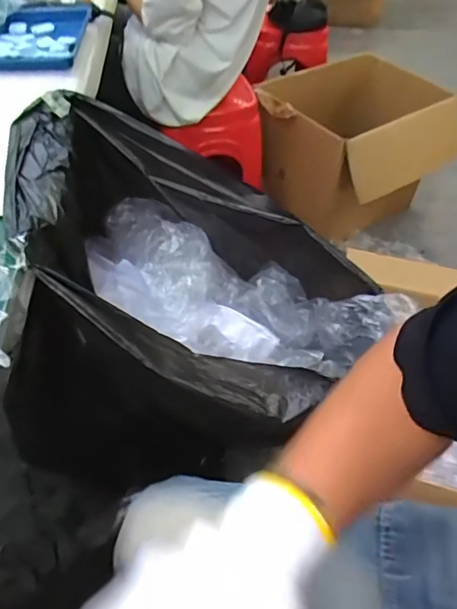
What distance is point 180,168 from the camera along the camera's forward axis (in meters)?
0.787

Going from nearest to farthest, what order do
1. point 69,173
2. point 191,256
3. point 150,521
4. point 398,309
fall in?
point 150,521
point 69,173
point 398,309
point 191,256

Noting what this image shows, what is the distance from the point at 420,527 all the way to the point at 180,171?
0.580m

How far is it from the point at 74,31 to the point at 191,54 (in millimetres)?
326

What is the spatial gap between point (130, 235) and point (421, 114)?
0.977 m

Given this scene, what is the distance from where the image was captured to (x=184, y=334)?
2.260 feet

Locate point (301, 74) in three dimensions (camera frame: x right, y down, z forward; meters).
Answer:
(0.234, -0.736, 1.584)

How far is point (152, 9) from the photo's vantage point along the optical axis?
1.081 m

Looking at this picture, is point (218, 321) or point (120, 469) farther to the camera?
point (120, 469)

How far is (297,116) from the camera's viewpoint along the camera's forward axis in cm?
141.2

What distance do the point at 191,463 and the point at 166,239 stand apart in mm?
388

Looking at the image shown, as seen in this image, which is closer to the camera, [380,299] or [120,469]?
[380,299]

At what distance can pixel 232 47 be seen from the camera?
1.163 m

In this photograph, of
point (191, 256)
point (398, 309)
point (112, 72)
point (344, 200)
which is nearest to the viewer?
point (398, 309)

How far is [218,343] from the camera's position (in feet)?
2.429

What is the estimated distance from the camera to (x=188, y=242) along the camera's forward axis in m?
0.768

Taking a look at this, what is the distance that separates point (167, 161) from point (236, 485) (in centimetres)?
49.3

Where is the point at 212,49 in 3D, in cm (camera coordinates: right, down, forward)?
(-3.8, -59.3, 113.7)

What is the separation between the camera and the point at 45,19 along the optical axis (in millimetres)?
877

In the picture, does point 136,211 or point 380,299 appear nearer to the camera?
point 380,299

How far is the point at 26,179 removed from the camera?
586 millimetres

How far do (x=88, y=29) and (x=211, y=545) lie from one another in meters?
0.923

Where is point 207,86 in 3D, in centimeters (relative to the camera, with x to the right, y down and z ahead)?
(-5.1, -53.4, 120.2)
